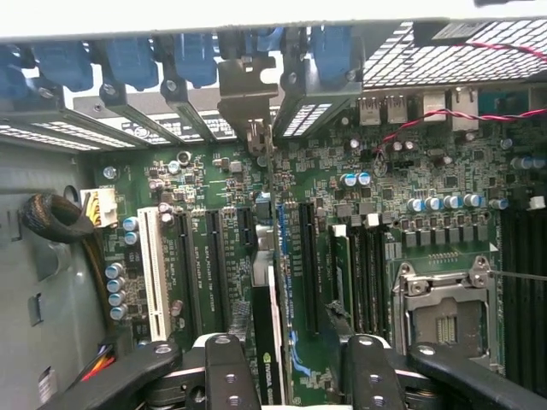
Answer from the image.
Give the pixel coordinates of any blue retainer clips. x=191, y=56
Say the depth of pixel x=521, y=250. 23.6 cm
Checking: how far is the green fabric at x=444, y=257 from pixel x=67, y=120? I can't spot any green fabric.
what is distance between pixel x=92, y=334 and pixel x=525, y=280 29.7 cm
